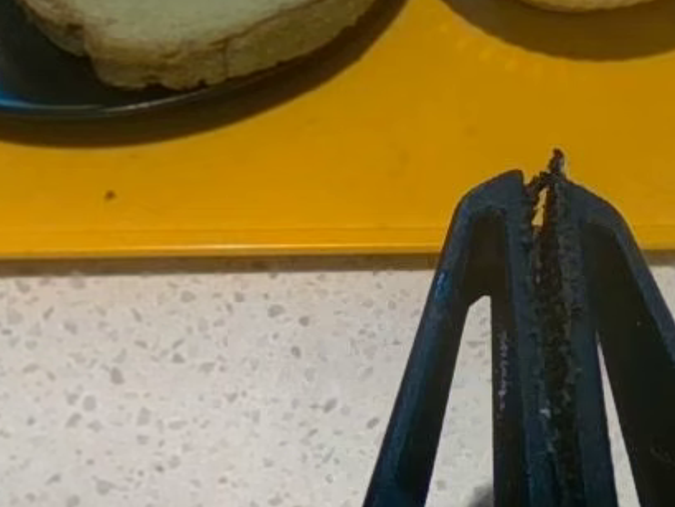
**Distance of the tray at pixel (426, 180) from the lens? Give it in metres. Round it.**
0.31 m.

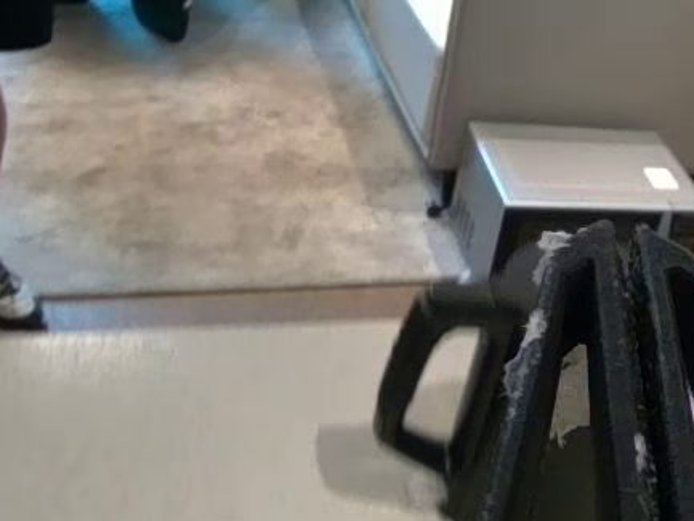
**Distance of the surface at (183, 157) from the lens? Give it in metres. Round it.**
2.71 m.

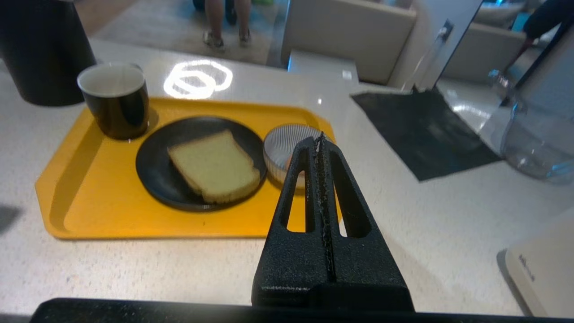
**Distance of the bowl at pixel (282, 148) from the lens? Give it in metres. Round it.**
0.45 m.

